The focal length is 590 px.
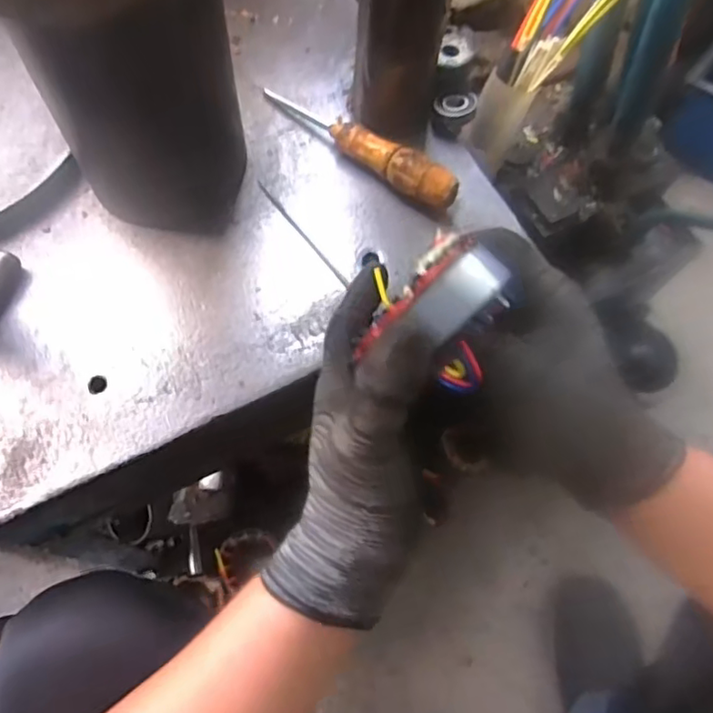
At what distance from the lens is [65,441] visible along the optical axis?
393mm

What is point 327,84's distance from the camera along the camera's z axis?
1.730 ft

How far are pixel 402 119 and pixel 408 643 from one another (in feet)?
2.08

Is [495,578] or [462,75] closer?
[462,75]

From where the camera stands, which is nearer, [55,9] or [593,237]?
[55,9]

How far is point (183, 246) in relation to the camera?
459 mm

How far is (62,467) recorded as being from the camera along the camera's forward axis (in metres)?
0.39

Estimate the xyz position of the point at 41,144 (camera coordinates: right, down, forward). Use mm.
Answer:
(-252, -168, 459)

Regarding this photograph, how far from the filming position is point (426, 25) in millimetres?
441

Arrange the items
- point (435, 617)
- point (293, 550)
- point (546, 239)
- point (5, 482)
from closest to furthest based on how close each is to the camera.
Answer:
1. point (293, 550)
2. point (5, 482)
3. point (546, 239)
4. point (435, 617)

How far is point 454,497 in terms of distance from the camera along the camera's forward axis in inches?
32.38

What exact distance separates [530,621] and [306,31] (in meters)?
0.73

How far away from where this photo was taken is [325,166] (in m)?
0.49

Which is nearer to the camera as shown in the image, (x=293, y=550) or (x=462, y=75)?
(x=293, y=550)

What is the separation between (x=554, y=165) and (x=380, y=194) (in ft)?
0.71

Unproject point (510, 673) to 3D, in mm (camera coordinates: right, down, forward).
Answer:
(197, 411, 755)

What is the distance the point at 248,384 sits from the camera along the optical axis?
0.42 metres

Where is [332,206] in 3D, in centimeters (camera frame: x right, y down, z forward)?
(-2.1, -11.7, 48.0)

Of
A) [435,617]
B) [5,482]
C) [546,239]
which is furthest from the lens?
[435,617]

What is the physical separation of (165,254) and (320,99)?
0.19 meters

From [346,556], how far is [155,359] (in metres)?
0.23

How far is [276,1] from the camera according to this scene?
1.841 ft

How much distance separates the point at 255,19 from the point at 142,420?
1.256 ft
